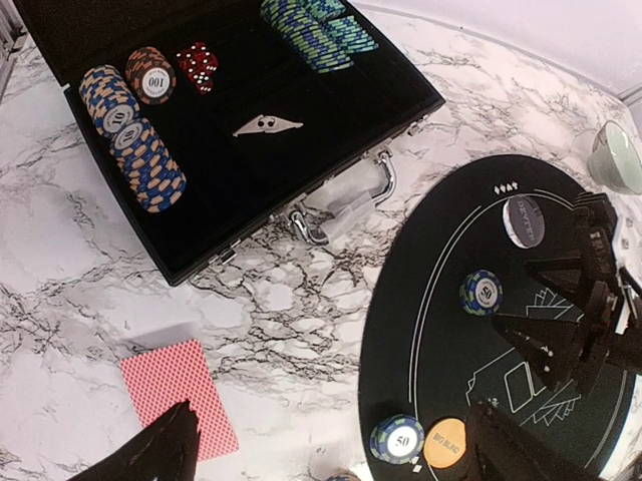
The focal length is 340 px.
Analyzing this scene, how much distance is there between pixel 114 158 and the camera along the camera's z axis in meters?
0.222

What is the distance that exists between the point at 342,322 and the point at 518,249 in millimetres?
210

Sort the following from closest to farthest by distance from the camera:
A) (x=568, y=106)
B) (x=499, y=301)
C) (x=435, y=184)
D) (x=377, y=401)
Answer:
(x=377, y=401) < (x=499, y=301) < (x=435, y=184) < (x=568, y=106)

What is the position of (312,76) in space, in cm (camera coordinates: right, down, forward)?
(-1.4, -15.4, 28.0)

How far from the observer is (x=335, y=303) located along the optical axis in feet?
0.876

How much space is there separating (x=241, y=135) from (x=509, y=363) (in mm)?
332

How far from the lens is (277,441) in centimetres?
23.2

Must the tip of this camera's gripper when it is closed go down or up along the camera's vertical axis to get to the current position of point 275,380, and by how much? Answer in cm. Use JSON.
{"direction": "down", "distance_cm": 4.8}

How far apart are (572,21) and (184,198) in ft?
2.061

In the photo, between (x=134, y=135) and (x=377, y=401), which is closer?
(x=134, y=135)

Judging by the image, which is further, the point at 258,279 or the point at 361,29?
the point at 361,29

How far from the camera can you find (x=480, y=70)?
0.382m

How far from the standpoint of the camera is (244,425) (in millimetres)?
229

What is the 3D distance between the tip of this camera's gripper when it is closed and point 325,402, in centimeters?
17.0

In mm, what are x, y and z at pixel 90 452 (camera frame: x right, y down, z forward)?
(-189, 164, 190)

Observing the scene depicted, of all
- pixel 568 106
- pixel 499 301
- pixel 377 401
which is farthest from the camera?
pixel 568 106

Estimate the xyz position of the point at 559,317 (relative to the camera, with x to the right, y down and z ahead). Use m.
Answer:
(0.269, 0.081, 0.325)

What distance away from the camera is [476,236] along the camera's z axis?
1.026 ft

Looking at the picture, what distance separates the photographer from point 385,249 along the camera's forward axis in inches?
11.33

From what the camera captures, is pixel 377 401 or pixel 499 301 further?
pixel 499 301

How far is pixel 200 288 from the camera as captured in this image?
244 millimetres

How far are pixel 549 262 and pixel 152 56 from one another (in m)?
0.392

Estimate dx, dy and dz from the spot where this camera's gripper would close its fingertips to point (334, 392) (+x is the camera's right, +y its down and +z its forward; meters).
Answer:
(0.005, 0.062, 0.159)

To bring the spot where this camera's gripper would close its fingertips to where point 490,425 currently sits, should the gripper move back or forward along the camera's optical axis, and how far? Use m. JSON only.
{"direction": "back", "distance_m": 0.018}

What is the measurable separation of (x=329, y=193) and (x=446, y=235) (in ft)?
0.384

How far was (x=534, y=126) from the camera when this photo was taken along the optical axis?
38.5 centimetres

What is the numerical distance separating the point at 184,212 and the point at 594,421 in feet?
1.754
